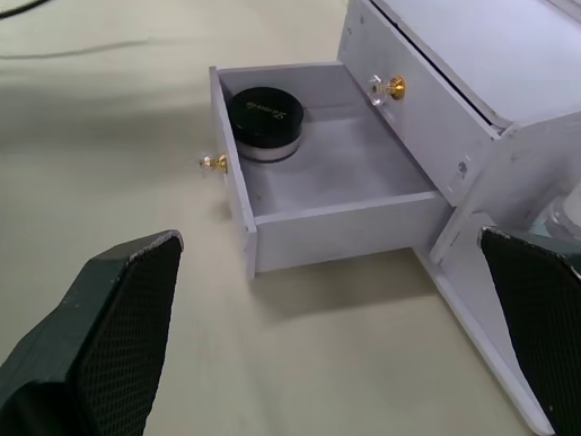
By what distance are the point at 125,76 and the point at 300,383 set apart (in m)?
0.295

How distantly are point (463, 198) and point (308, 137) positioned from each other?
0.137 meters

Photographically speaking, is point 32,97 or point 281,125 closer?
point 281,125

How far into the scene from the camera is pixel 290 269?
0.276 m

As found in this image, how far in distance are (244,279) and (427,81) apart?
0.152 m

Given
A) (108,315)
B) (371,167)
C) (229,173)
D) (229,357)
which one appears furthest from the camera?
(371,167)

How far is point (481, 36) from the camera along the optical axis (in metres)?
0.250

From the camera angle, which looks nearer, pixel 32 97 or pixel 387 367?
pixel 387 367

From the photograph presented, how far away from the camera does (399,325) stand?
0.853 ft

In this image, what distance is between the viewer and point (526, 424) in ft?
0.763

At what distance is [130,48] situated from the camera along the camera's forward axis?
0.407m

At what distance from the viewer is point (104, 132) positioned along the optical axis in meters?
0.332

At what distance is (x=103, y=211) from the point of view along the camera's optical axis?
28.5 cm

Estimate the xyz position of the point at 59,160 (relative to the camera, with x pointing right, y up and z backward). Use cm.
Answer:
(-16.2, 4.0, -30.9)

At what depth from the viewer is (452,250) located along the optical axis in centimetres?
25.8

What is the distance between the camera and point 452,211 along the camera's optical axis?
0.262m

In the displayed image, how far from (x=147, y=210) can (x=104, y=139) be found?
8.0cm

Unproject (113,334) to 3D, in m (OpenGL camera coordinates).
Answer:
(-0.026, -0.017, -0.066)

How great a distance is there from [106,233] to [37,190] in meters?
0.062

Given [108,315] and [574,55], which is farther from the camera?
[574,55]

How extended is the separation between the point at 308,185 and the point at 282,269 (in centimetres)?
6.2

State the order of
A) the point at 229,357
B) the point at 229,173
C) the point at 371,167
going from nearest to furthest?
the point at 229,357, the point at 229,173, the point at 371,167

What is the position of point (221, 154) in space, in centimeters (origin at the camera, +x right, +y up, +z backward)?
(-4.6, 4.3, -29.7)
